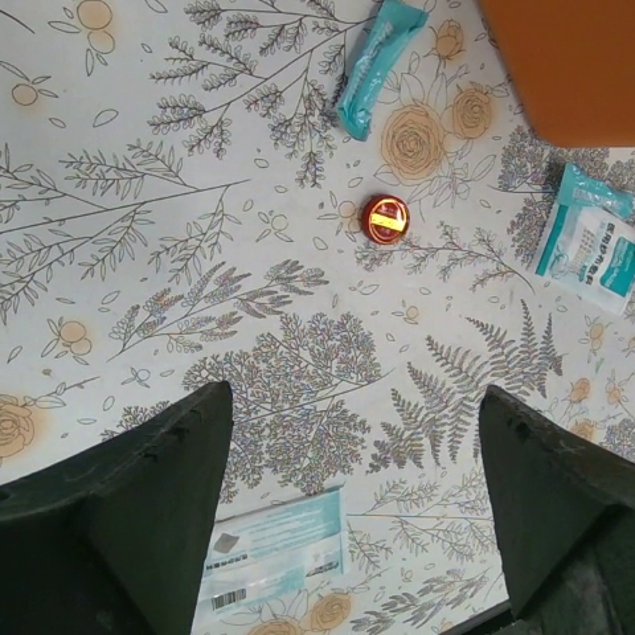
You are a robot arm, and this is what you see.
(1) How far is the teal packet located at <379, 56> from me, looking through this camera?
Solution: 0.272 m.
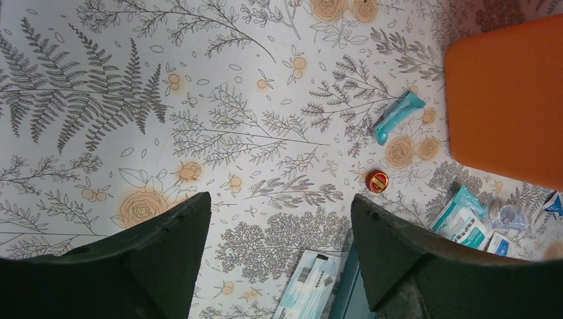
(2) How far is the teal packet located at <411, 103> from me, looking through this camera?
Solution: 0.316 m.
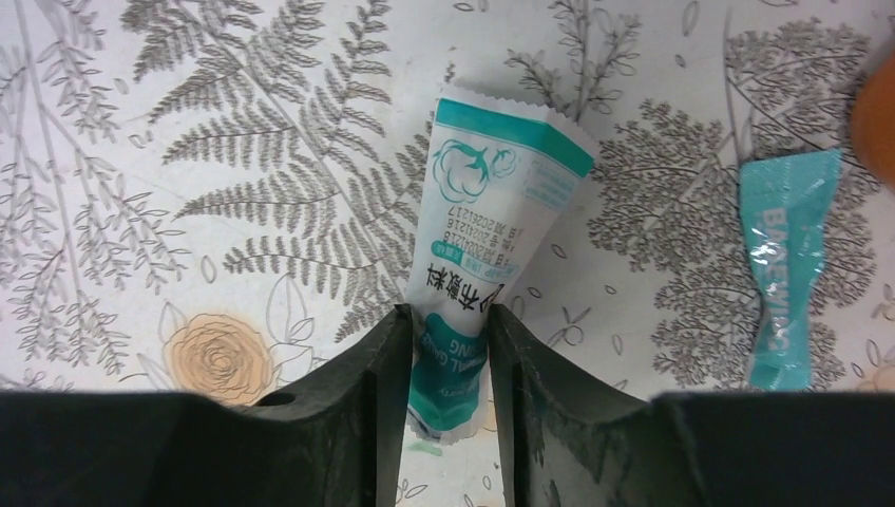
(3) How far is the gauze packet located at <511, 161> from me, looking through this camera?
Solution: 0.119 m.
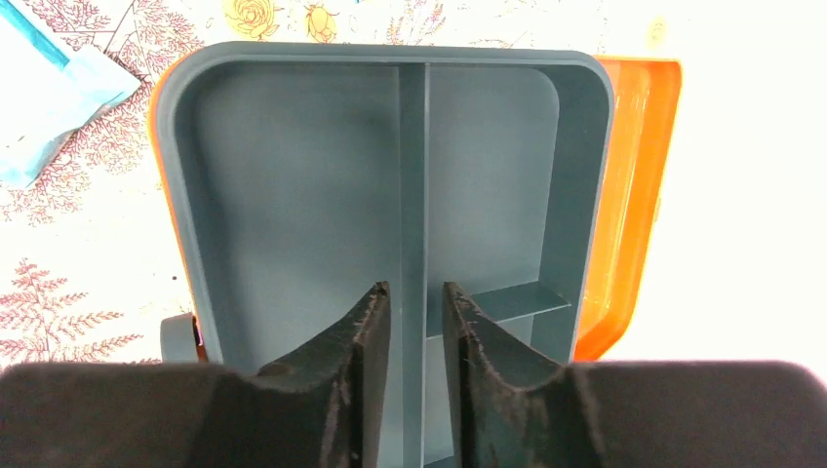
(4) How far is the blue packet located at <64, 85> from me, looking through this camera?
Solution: 0.192 m.
